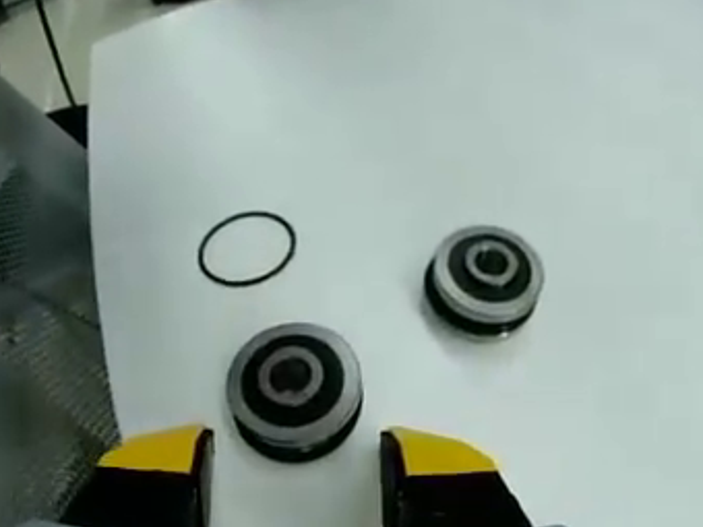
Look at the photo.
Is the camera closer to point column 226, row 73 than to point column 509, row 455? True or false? False.
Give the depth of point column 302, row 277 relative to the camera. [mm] 177
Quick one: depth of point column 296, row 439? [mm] 119
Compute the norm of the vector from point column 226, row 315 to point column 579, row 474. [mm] 144
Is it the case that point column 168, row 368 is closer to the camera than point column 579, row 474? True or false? False.
